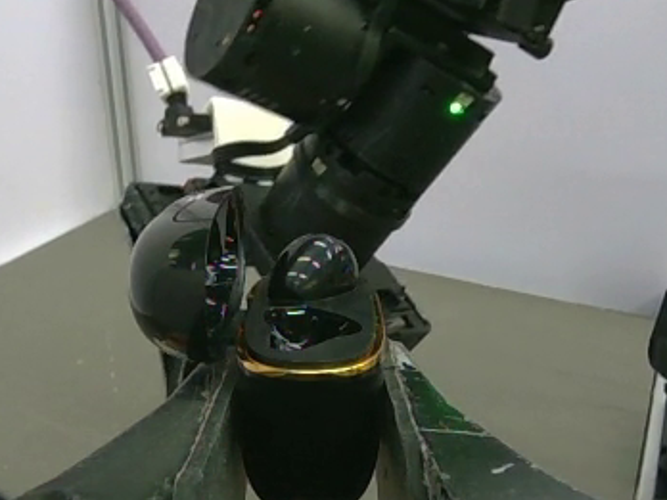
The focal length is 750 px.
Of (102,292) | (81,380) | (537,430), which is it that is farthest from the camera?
(102,292)

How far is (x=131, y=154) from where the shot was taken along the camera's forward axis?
106.0 cm

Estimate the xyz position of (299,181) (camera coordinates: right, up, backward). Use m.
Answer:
(-0.014, 0.029, -0.316)

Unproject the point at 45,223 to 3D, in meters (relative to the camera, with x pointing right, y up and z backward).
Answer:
(-0.376, 0.035, -0.962)

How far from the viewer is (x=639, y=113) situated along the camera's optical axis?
0.757m

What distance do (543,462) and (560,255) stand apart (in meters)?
0.330

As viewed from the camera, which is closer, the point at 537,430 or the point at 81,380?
the point at 537,430

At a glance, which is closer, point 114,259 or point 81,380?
point 81,380

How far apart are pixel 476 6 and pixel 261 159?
5.47 inches

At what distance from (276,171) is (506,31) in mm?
134

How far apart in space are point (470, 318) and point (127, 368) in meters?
0.340

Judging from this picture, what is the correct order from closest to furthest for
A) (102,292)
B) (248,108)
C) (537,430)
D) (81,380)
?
(248,108)
(537,430)
(81,380)
(102,292)

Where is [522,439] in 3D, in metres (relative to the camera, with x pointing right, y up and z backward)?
(0.147, -0.149, -0.587)

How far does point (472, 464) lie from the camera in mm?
87

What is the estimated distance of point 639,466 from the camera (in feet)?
1.844

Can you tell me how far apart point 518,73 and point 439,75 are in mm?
540

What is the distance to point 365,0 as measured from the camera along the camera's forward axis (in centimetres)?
26.9

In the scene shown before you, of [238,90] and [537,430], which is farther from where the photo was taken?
[537,430]

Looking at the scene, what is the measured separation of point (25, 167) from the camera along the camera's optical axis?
36.13 inches

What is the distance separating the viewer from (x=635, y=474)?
21.73 inches

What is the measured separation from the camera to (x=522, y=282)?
2.850 ft

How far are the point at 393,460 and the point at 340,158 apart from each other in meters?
0.215

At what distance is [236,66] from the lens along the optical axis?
255mm
